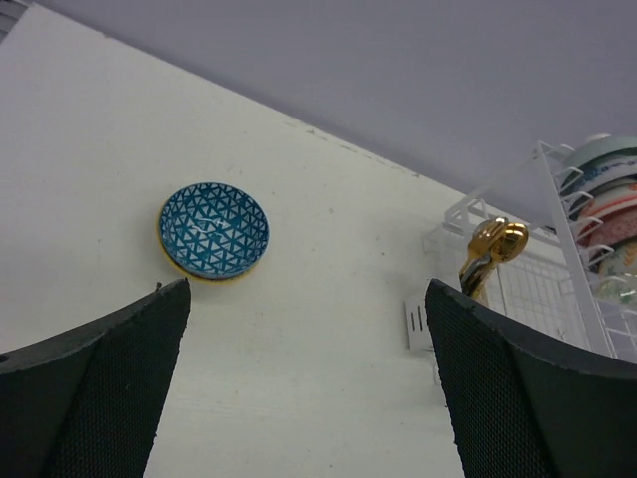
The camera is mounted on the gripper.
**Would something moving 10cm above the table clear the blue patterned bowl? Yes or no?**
yes

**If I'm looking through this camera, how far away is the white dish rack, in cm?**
approx. 81.9cm

